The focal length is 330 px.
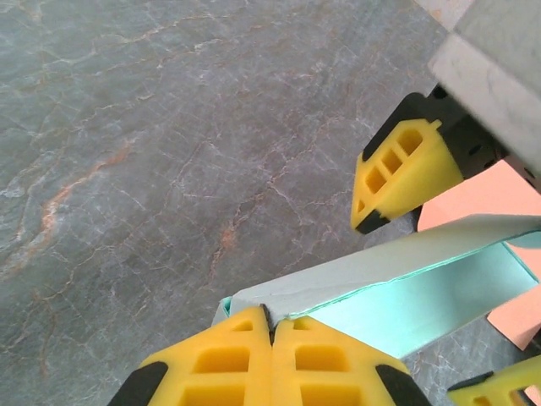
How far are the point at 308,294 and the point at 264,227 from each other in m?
0.15

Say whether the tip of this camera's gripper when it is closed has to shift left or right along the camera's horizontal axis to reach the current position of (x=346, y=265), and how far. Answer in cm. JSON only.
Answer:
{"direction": "right", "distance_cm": 2.8}

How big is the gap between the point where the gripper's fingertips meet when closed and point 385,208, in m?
0.09

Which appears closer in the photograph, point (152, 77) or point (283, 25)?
point (152, 77)

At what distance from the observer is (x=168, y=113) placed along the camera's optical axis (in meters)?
0.28

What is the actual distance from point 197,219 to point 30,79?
169mm

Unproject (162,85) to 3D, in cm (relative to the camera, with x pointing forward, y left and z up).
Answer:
(29.3, 9.2, 10.5)

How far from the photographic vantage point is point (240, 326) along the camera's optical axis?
0.08 m

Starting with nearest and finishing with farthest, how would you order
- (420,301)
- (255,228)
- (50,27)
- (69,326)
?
(420,301)
(69,326)
(255,228)
(50,27)

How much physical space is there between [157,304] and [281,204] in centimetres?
12.0

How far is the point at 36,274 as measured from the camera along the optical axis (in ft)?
0.61

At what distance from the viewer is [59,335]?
177 millimetres

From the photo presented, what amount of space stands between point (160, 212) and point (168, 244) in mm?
24

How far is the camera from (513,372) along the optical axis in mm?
114

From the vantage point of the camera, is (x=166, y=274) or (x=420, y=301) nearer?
(x=420, y=301)

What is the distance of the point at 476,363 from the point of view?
250 millimetres

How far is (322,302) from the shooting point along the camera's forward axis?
0.09 m

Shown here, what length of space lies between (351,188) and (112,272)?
20.6cm

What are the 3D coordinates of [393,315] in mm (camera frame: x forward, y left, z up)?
(123, -47, -41)

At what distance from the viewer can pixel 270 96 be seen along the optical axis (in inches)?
13.05

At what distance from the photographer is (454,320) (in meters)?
0.13

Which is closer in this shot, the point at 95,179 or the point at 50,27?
the point at 95,179

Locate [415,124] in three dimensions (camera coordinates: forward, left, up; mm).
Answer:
(141, -63, 34)

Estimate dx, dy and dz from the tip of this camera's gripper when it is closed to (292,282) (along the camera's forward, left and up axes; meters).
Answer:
(0.019, -0.008, 0.008)

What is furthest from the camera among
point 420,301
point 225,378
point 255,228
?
point 255,228

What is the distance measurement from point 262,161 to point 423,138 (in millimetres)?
162

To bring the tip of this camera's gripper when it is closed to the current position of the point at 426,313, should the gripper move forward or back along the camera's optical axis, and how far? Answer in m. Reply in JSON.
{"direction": "forward", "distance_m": 0.035}
